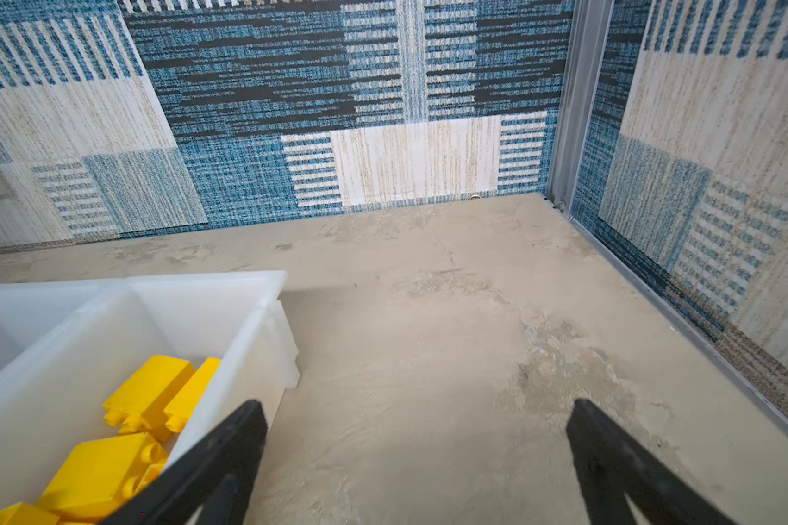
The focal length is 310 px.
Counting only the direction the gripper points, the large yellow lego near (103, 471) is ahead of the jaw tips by 38mm.
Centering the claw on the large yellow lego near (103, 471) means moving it 166mm to the left and 90mm down.
